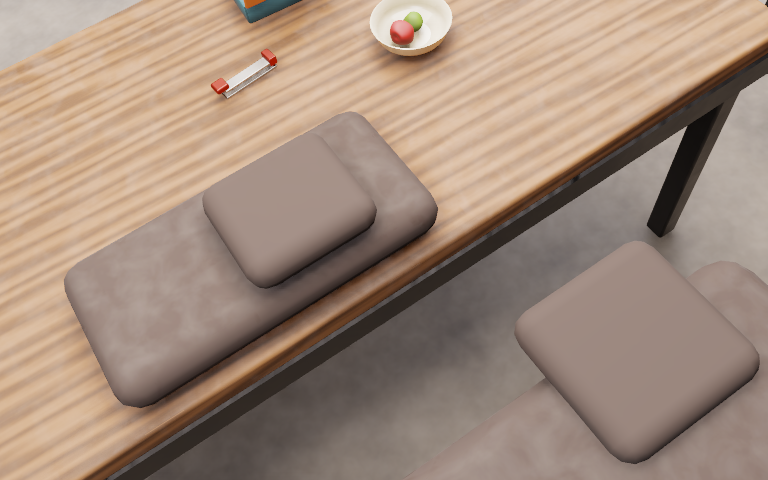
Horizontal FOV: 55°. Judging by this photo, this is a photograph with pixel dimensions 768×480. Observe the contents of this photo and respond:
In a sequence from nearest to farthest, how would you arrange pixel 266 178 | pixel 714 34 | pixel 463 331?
pixel 266 178, pixel 714 34, pixel 463 331

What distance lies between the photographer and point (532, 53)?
149.9cm

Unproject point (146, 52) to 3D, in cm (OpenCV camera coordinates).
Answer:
(-52.0, -41.1, 160.6)

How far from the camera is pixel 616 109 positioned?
1408mm

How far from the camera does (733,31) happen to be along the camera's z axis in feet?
4.851

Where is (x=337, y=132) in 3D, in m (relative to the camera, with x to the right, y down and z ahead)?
(-0.084, -0.195, 1.329)

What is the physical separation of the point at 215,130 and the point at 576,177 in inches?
28.33

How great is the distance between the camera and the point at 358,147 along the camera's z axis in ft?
4.289

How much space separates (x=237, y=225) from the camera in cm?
116.5

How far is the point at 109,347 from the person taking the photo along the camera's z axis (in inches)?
45.61

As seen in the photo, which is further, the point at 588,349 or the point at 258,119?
the point at 258,119

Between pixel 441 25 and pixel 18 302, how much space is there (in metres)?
0.985

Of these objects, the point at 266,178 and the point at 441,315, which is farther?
the point at 441,315

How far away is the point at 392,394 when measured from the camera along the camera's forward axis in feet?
6.474

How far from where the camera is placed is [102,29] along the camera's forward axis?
1.656 meters

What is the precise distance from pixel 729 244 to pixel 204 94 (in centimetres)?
151.4

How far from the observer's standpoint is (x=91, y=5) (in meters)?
2.875

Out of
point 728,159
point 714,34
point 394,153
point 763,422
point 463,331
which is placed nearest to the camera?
point 763,422

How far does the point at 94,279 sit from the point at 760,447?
1002 millimetres

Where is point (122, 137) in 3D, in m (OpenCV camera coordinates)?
(-0.531, -0.208, 1.490)

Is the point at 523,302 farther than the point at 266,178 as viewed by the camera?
Yes

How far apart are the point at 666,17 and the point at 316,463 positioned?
1.343 metres

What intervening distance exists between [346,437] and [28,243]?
0.942 m
